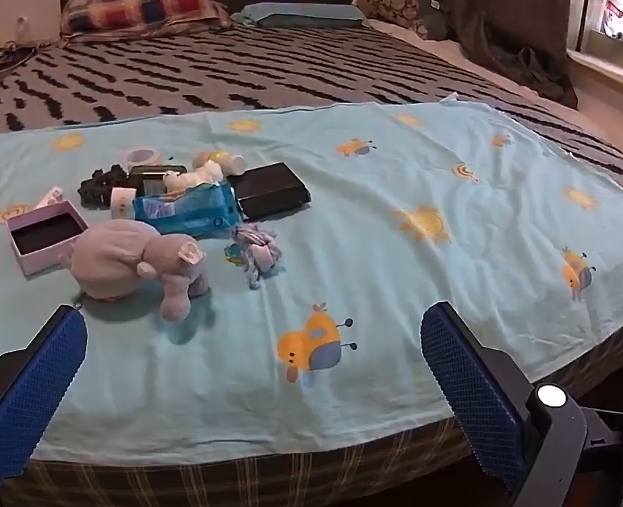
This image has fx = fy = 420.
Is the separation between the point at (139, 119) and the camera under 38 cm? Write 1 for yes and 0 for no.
0
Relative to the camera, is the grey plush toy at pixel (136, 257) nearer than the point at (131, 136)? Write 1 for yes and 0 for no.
1
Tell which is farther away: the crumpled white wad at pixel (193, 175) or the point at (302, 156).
the point at (302, 156)
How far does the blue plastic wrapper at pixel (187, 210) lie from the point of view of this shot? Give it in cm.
~37.3 cm
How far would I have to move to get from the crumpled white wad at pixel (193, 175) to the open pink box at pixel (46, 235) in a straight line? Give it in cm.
~16.5 cm
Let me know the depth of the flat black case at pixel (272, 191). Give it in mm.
~413 mm
